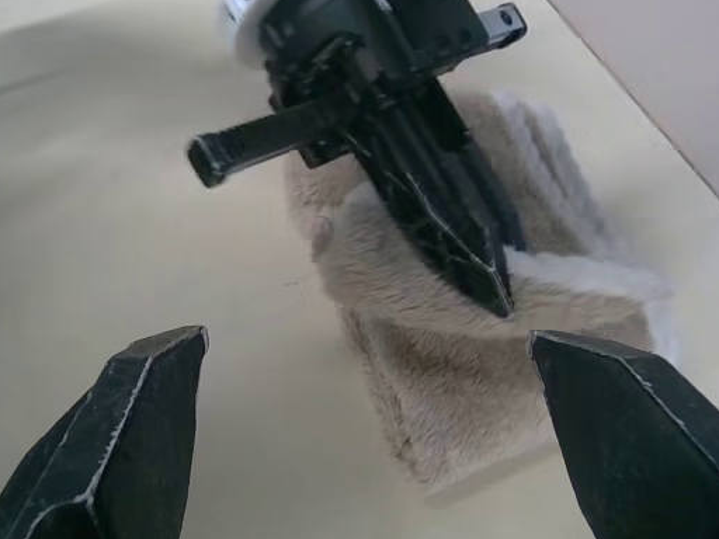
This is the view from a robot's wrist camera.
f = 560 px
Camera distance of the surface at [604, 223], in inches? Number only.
10.2

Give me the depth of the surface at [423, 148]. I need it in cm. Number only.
16.5

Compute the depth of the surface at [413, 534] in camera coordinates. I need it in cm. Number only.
20.2

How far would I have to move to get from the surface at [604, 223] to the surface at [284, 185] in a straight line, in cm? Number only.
14.8

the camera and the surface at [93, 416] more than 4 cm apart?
yes

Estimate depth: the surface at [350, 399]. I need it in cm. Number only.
22.1

